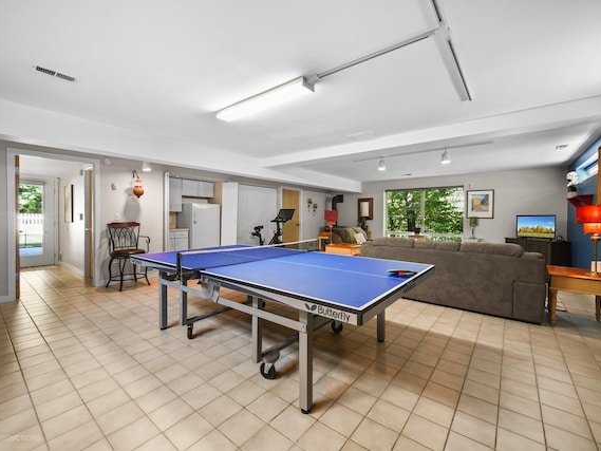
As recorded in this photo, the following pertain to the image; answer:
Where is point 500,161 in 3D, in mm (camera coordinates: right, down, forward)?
(4432, -1433, 6074)

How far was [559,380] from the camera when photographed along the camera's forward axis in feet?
7.00

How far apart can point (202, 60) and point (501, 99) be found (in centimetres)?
309

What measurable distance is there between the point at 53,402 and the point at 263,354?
1.43m

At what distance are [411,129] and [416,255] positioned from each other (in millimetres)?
1840

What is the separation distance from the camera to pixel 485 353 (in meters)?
2.55

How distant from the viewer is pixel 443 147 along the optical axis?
14.8ft

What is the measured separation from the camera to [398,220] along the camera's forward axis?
9.33m

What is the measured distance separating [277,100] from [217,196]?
428 cm

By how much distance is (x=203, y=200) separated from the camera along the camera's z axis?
6.82m

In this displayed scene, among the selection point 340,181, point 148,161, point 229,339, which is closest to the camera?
point 229,339

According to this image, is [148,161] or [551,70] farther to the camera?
[148,161]

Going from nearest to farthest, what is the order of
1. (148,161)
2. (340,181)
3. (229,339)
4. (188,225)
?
(229,339) < (148,161) < (188,225) < (340,181)

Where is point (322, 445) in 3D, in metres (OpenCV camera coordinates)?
(0.12, 1.21, 1.51)

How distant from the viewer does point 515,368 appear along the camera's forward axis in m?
2.31

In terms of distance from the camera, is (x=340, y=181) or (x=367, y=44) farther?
(x=340, y=181)

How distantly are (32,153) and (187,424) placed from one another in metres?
4.65

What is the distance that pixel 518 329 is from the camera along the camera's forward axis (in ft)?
10.2

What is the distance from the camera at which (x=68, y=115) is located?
3.58 metres

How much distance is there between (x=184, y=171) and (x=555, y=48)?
19.1 feet

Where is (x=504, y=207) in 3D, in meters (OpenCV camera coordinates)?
(5.46, -0.48, 7.34)

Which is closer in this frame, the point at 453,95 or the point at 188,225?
the point at 453,95

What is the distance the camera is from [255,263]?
2708 mm
